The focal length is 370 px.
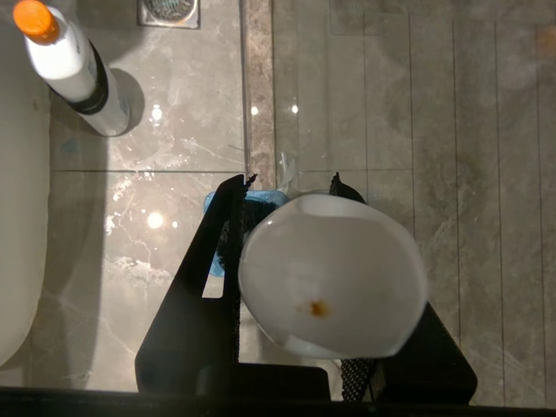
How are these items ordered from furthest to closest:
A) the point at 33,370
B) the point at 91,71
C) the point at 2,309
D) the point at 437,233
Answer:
the point at 437,233, the point at 33,370, the point at 2,309, the point at 91,71

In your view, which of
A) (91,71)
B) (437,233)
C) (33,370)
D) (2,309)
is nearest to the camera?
(91,71)

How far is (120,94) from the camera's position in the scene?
1.709 feet

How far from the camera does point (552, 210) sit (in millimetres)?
704

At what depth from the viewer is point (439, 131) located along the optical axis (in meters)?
0.663

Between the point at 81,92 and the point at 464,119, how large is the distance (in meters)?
0.609

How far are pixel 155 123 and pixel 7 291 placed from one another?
313 millimetres

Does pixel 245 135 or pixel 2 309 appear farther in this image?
pixel 245 135

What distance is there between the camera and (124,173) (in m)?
0.575

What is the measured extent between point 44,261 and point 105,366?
18.8cm

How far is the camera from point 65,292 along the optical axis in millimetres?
553

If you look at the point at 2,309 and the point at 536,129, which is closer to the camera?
the point at 2,309

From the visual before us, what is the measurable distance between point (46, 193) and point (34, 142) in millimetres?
80

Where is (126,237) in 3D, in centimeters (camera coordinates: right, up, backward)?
(-23.7, -4.5, -57.3)

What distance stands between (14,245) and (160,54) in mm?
357

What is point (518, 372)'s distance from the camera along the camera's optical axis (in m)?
0.676

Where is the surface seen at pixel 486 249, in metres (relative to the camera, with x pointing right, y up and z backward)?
(0.363, -0.071, -0.675)

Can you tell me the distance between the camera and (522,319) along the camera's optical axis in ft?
2.240

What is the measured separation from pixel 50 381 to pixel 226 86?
53.8 cm

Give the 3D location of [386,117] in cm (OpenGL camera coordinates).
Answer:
(18.1, 15.2, -64.3)

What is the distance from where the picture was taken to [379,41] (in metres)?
0.647

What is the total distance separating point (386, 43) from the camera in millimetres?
650

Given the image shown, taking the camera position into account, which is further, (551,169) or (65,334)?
(551,169)
